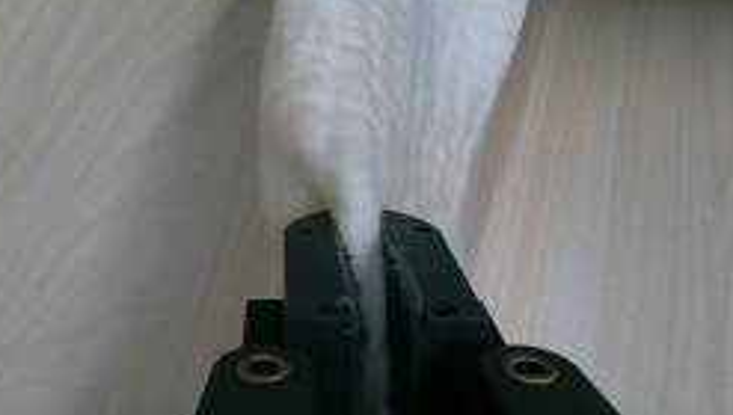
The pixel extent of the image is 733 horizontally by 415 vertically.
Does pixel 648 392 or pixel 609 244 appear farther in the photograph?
pixel 609 244

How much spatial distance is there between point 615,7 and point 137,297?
222 mm

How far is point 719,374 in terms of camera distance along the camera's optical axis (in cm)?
20.1

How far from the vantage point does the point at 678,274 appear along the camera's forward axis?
0.707ft

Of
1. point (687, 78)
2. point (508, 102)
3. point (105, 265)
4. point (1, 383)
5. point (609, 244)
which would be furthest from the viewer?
point (687, 78)

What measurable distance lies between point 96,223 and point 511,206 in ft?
0.42

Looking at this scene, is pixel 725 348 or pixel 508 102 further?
pixel 508 102

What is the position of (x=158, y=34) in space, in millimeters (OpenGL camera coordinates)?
(-72, 60, -217)

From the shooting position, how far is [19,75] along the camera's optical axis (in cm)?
19.6

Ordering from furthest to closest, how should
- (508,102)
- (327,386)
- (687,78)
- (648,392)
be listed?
(687,78) > (508,102) > (648,392) > (327,386)

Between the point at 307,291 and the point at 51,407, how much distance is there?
0.345 ft

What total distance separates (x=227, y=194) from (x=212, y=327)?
4.2 centimetres

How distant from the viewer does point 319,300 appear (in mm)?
81

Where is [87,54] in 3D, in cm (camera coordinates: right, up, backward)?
(-9.2, 5.1, -20.6)

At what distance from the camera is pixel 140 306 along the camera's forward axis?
6.64 inches

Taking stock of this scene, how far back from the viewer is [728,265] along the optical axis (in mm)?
223

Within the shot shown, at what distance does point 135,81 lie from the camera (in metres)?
0.20

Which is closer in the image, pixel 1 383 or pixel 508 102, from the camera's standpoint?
pixel 1 383

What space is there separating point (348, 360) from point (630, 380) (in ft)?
0.46

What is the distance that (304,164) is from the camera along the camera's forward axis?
0.351 ft

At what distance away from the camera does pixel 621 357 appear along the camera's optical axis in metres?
0.20

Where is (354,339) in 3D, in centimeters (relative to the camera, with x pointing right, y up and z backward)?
(-0.2, -1.7, -8.1)

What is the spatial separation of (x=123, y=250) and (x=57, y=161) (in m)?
0.04
